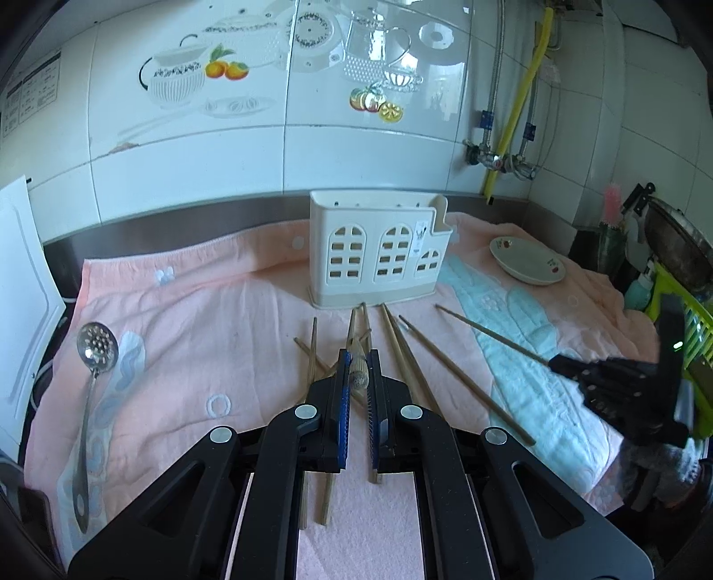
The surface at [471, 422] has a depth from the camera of 24.1 cm.
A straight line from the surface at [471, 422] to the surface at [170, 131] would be 53.5 cm long.
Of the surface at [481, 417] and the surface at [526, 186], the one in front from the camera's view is the surface at [481, 417].
